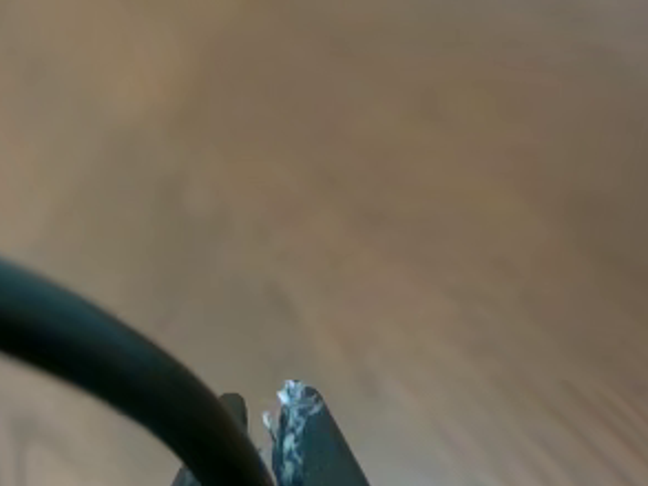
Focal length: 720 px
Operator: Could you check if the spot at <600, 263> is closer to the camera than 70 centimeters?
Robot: yes
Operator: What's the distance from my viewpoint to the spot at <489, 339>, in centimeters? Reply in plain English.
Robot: Looking through the camera, the spot at <489, 339> is about 38.3 centimeters away.
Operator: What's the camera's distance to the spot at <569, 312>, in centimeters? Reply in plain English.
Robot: The spot at <569, 312> is at a depth of 36.8 centimeters.
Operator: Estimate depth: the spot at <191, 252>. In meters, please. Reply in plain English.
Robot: The camera sees the spot at <191, 252> at a depth of 0.500 meters.
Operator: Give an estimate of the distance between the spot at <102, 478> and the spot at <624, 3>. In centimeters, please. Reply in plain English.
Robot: Between the spot at <102, 478> and the spot at <624, 3>, the distance is 43.3 centimeters.
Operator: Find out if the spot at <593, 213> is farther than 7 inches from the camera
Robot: yes
